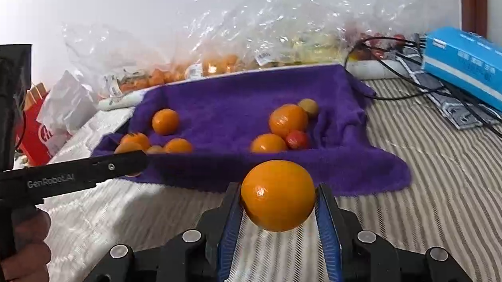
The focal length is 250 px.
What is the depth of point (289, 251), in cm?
16.4
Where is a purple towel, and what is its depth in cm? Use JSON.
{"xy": [222, 112], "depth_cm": 35.9}
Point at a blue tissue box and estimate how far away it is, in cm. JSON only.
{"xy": [461, 58], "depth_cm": 24.1}
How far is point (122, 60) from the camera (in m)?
0.462
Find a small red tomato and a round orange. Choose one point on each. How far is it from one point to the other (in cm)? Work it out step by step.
Small red tomato: pixel (297, 139), depth ≈ 23.7 cm
Round orange: pixel (289, 117), depth ≈ 25.8 cm
Difference in the image plane ≈ 2.3 cm
Depth difference = 25.8 − 23.7 = 2.1 cm
Total distance = √(difference in the image plane² + depth difference²) = √(2.3² + 2.1²) = 3.1 cm
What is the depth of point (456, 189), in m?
0.171
